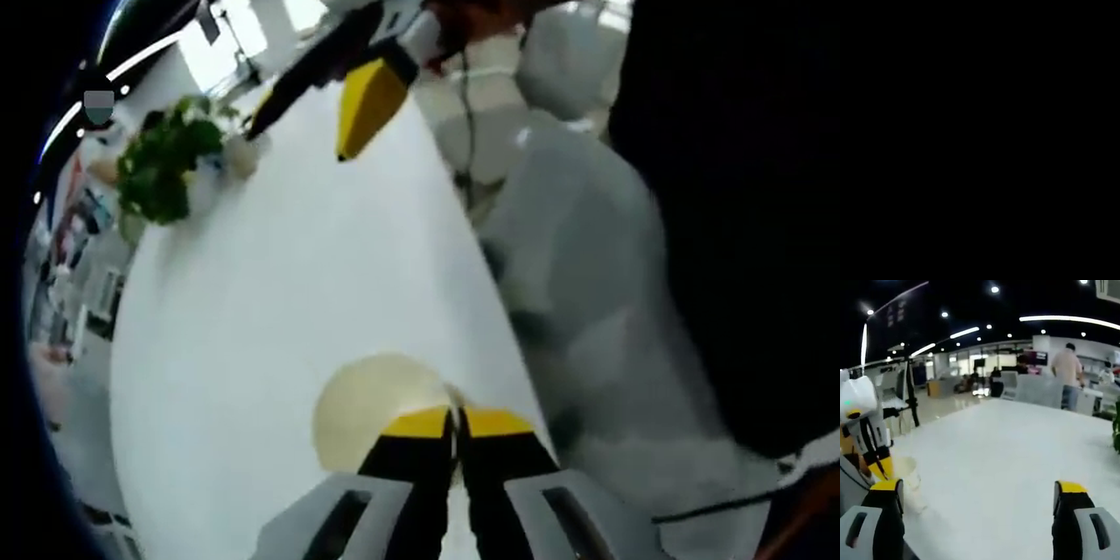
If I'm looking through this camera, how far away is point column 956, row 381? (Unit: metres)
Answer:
About 5.14 m.
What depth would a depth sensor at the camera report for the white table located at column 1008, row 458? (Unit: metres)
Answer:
About 0.45 m.
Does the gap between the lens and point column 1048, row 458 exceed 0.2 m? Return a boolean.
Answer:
True
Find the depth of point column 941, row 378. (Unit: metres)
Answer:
About 4.99 m.
